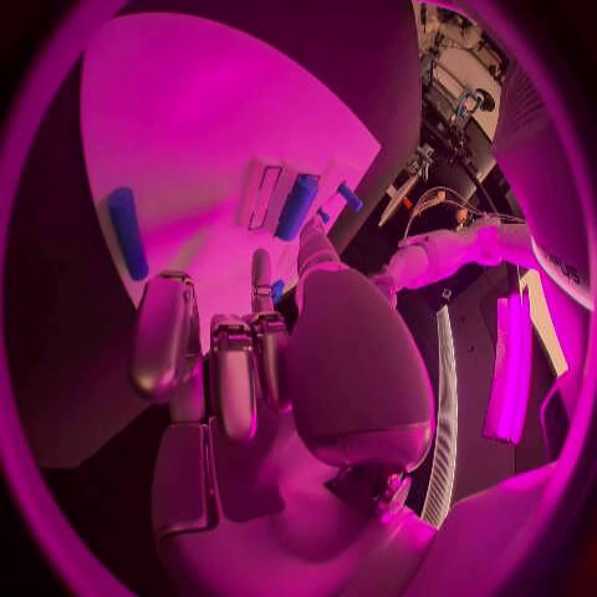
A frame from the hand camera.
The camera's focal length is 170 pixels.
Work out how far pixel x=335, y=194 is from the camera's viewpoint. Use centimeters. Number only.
25.0
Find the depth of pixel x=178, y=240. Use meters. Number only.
0.108
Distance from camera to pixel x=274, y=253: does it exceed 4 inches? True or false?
True.
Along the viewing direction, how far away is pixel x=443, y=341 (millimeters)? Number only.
1853
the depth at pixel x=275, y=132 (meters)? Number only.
0.104
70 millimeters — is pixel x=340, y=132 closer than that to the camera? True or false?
False.
